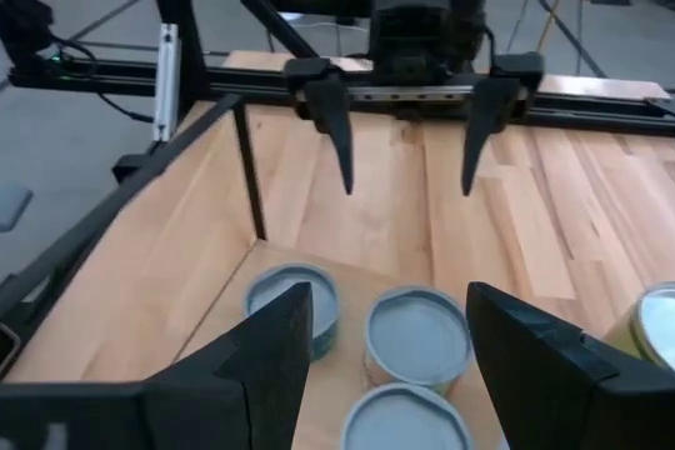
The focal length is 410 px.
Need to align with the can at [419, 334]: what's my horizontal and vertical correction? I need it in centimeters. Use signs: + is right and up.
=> (2.5, -8.4)
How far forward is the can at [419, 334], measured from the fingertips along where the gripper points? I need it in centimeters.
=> 10.1
